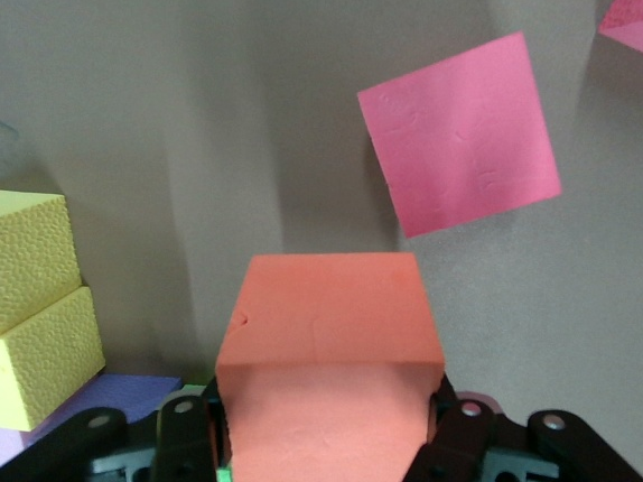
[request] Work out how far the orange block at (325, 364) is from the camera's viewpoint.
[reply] 11.3 cm
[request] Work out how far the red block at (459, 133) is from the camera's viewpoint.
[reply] 15.5 cm
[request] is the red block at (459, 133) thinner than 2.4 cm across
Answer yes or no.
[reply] no
